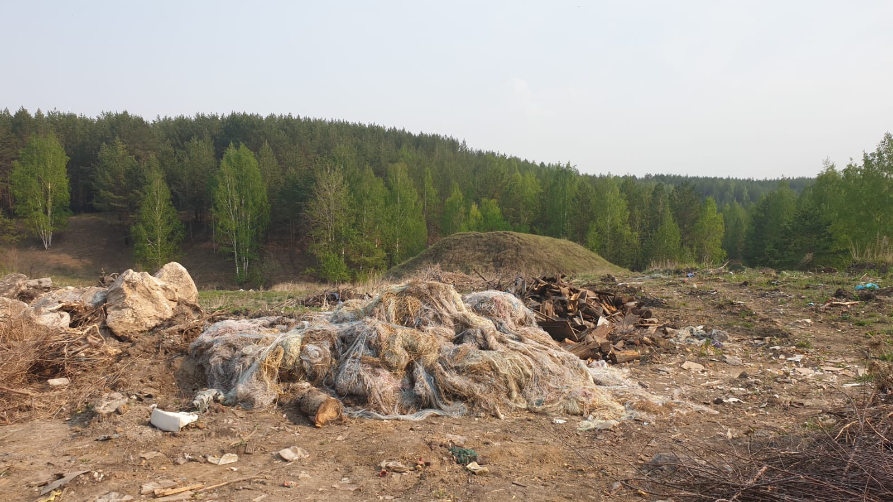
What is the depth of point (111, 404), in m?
4.984
